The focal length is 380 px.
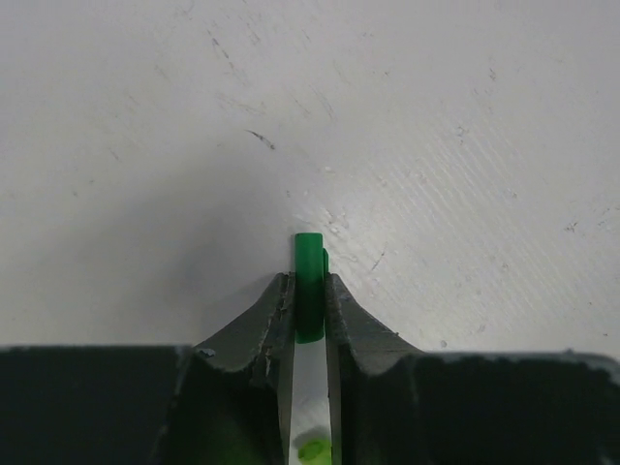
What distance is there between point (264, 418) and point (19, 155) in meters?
0.140

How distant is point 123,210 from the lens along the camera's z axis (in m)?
0.142

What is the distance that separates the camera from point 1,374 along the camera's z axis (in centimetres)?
3.3

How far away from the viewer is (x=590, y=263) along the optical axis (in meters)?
0.162

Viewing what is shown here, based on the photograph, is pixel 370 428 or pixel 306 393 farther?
pixel 306 393

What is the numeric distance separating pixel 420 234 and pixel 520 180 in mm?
50

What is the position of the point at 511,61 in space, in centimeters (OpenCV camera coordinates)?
(8.6, -7.5, 16.1)

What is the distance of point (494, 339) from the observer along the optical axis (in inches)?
6.15

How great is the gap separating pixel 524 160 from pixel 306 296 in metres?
0.109

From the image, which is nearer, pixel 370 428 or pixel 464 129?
pixel 370 428

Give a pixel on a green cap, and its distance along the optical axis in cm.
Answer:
(309,254), 14.0 cm

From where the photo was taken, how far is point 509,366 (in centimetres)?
3.3

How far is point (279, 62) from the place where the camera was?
0.151 m

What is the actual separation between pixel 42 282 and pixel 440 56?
0.590ft

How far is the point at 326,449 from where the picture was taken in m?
0.142

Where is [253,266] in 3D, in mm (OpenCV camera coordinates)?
(-22, 12, 147)

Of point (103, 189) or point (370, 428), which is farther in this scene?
point (103, 189)

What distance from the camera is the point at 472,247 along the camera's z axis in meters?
0.156
